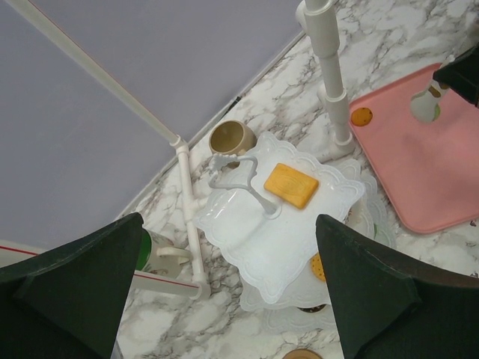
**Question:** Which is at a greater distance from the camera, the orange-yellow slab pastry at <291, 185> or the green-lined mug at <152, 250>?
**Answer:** The green-lined mug.

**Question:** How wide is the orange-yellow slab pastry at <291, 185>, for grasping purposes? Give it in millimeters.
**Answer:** 36 millimeters.

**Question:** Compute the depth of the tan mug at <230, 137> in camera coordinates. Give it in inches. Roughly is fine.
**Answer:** 26 inches.

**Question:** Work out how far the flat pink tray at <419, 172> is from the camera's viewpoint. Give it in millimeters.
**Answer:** 517 millimeters.

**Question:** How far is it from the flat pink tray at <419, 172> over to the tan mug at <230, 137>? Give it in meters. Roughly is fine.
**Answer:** 0.38 meters.

